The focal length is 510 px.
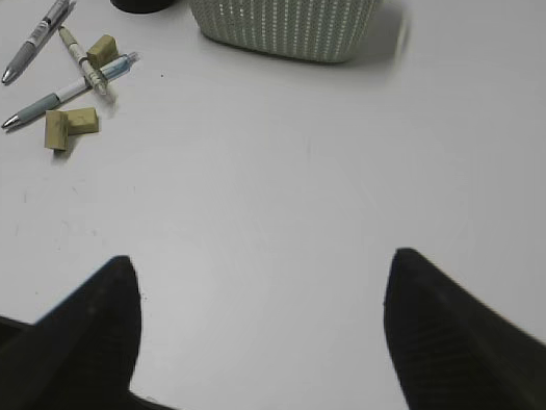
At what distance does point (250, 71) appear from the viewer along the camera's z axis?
0.509 metres

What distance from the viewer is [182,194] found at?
41.9 cm

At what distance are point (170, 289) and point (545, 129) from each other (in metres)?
0.363

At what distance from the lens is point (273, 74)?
50.8 centimetres

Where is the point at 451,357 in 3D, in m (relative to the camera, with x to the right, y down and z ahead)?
(0.030, 0.026, 0.088)

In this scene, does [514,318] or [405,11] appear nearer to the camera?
[514,318]

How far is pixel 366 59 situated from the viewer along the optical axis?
1.720ft

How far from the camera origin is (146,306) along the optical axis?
1.187 feet

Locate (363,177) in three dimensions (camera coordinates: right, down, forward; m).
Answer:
(0.077, -0.023, 0.433)

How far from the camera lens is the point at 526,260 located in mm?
389

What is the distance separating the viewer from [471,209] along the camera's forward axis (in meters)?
0.416

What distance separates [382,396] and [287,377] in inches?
2.39

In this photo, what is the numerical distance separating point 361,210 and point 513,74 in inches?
9.50

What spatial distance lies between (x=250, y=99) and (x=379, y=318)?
9.44 inches

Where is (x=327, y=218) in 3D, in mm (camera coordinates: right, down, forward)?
(43, 10, 407)

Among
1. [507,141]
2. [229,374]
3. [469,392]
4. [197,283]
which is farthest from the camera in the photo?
[507,141]

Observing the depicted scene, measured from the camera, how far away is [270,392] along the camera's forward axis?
1.085 ft

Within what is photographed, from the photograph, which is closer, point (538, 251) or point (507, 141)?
point (538, 251)

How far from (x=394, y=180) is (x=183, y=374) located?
22.7 centimetres

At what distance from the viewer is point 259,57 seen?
0.522 m

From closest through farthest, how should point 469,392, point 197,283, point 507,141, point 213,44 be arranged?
point 469,392 < point 197,283 < point 507,141 < point 213,44

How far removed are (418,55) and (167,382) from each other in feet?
1.310

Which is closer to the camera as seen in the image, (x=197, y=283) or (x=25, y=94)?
(x=197, y=283)
